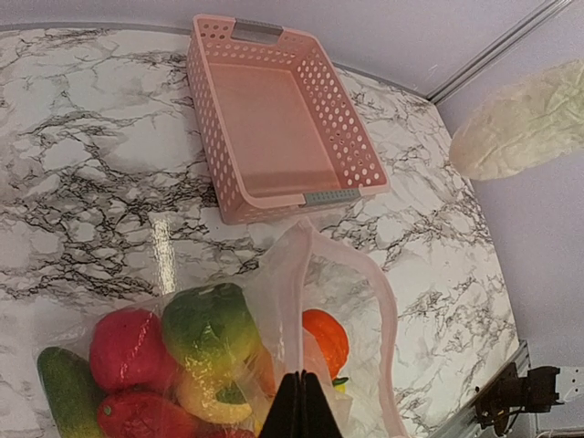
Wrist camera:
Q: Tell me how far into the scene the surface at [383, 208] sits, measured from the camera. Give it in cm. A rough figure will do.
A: 49
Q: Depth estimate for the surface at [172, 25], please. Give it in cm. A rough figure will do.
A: 43
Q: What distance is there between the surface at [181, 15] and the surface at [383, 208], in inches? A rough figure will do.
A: 19
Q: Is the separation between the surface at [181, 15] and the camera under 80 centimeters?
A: yes
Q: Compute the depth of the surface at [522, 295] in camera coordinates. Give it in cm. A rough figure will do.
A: 63
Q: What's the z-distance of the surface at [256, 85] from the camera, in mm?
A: 448
